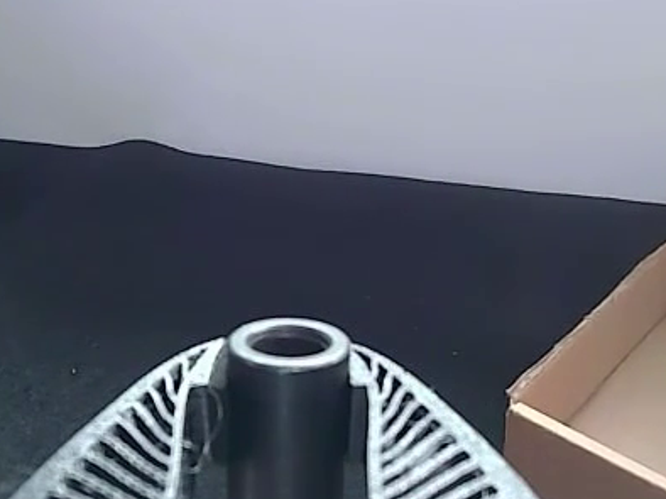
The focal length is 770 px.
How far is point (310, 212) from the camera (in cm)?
48.3
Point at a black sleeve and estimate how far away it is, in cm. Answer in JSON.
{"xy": [288, 442], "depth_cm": 12.0}
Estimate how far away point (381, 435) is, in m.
0.109
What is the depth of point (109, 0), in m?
0.476
